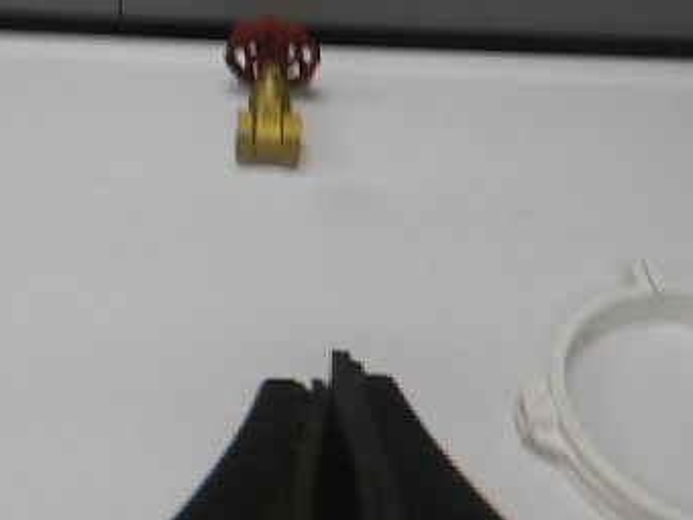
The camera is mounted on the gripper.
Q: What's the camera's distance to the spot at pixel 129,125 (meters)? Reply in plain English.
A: The z-distance from the camera to the spot at pixel 129,125 is 0.535 m.
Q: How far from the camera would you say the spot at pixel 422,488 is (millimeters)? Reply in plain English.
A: Along the camera's viewing axis, the spot at pixel 422,488 is 95 mm out.
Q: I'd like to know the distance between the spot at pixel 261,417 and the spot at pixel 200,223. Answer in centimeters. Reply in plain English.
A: The distance separating the spot at pixel 261,417 and the spot at pixel 200,223 is roughly 38.4 cm.
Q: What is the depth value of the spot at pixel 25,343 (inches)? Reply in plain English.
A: From the lens, the spot at pixel 25,343 is about 16.9 in away.
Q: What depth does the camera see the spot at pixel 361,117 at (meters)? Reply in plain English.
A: From where the picture was taken, the spot at pixel 361,117 is about 0.557 m away.
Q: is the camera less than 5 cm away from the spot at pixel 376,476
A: No
